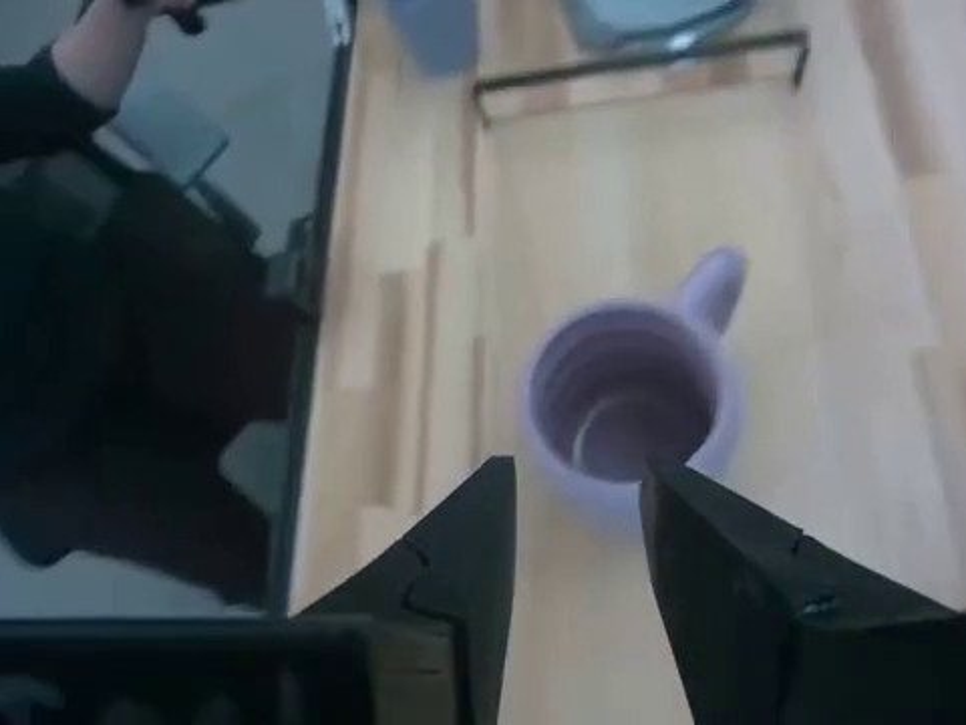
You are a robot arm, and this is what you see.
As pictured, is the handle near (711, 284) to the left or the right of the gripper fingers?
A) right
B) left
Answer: A
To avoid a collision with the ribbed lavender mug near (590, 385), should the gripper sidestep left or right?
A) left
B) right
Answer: A
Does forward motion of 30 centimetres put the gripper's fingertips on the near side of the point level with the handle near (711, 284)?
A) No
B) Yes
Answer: A
